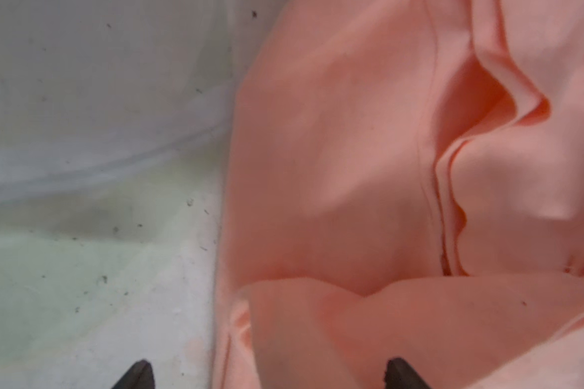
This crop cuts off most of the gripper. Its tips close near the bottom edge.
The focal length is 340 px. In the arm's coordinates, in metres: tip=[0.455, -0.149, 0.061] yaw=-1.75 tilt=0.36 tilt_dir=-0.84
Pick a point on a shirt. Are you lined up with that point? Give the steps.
Shirt: at (375, 136)
Where the gripper would land: (269, 385)
Error right in the picture ~ 0.051 m
Error up in the picture ~ 0.063 m
Picture right, in the arm's axes = (cos(yaw), sin(yaw)) = (cos(-1.75), sin(-1.75)) = (-0.178, -0.984)
Picture up, in the arm's axes = (-sin(yaw), cos(yaw)) = (0.984, -0.178)
Move = error right * picture right + error up * picture up = 0.051 * (-0.178, -0.984) + 0.063 * (0.984, -0.178) = (0.053, -0.061) m
Goal = tip + move = (0.455, -0.149) + (0.053, -0.061) = (0.508, -0.210) m
Distance to move = sqrt(0.053**2 + (-0.061)**2) = 0.081 m
Lined up (within 0.02 m)? 0.081 >= 0.02, so no
